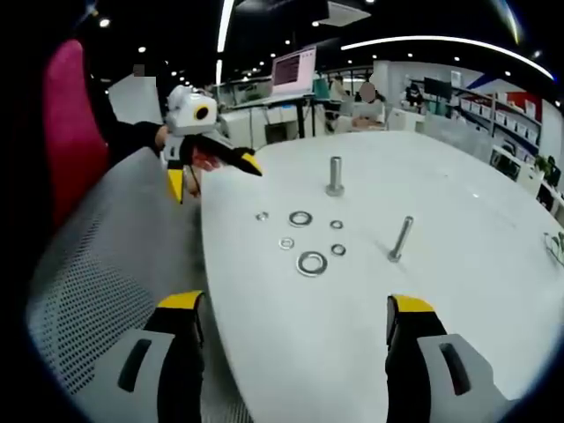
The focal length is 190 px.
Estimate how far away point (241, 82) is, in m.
3.63
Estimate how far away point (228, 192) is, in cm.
37.8
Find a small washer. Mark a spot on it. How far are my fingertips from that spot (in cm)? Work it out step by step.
Where the fingertips would meet: at (294, 301), depth ≈ 12.5 cm
Small washer: at (300, 219), depth ≈ 28.2 cm
Forward = object depth - fingertip depth = 28.2 - 12.5 = 15.7 cm
Right of the fingertips ≈ 1.5 cm
Down from the fingertips ≈ -5.5 cm
Distance = √(forward² + right² + down²) = √(15.7² + 1.5² + (-5.5)²) = 16.7 cm
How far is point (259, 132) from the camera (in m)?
1.94
